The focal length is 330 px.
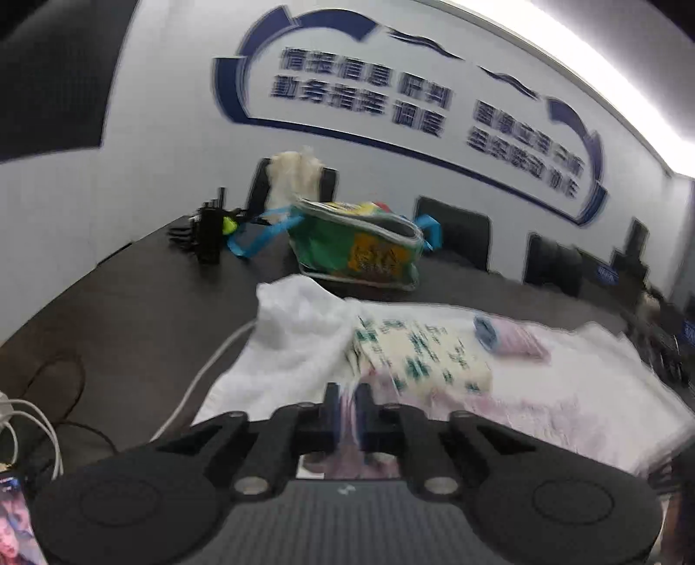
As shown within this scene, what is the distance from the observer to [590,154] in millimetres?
2372

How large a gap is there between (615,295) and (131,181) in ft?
14.180

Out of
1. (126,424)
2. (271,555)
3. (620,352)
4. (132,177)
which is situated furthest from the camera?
(132,177)

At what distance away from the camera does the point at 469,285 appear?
3.064ft

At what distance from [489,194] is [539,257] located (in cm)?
123.1

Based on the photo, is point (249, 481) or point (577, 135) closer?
point (249, 481)

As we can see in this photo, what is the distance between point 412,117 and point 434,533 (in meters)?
2.813

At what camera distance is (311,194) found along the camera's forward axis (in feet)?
5.563

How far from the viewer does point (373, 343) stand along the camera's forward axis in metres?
0.403

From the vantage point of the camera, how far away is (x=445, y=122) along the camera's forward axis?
228.8 centimetres

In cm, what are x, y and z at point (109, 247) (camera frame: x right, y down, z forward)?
(-199.2, -54.6, 209.7)

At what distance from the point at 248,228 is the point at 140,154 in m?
2.207

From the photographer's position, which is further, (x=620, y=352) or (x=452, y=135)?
(x=452, y=135)

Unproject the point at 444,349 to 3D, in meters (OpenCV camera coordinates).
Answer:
(0.135, 0.051, 0.439)

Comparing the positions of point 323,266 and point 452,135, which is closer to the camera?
point 323,266

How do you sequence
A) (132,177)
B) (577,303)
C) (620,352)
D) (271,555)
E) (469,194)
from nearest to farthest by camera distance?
(271,555) < (620,352) < (577,303) < (132,177) < (469,194)

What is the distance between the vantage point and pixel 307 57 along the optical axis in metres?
1.975

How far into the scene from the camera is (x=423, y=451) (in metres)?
0.072

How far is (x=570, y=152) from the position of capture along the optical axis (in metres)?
2.378

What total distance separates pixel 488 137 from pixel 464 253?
150.5cm

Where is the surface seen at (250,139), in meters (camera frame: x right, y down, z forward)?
(-0.795, -1.414, 2.263)

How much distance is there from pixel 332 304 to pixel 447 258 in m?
1.301

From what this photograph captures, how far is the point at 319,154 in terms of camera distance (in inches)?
93.69
